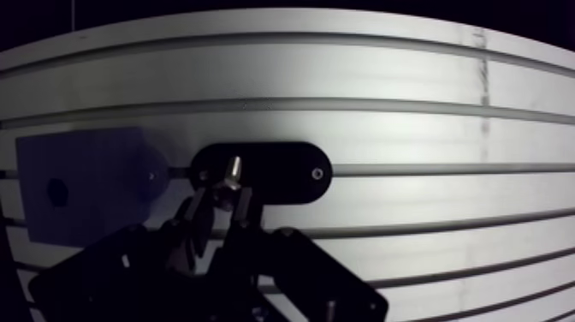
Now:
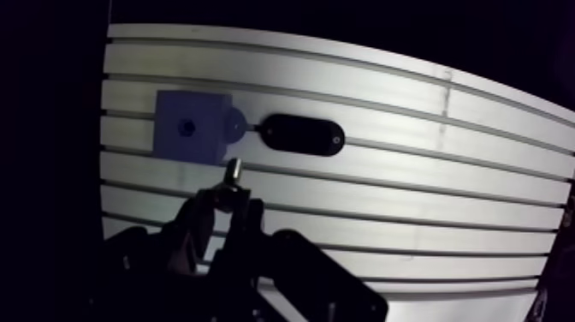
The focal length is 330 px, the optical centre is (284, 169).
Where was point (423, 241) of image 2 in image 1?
[473, 297]
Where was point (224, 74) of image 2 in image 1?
[127, 94]
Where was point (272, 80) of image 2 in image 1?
[199, 91]
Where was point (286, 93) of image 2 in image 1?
[228, 108]
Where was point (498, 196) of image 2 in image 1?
[564, 209]
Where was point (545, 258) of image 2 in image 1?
out of view
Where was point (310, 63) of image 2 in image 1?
[256, 52]
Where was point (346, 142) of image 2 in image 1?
[337, 173]
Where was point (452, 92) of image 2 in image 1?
[489, 65]
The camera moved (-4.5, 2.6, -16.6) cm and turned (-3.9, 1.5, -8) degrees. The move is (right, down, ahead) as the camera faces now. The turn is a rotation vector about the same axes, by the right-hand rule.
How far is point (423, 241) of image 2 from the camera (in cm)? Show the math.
In image 1: (473, 297)
Lens distortion: too large to triangulate
Depth by eye ≈ 45.1 cm
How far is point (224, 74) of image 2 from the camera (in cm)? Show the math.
In image 1: (127, 94)
Lens distortion: too large to triangulate
Depth by eye ≈ 39.1 cm
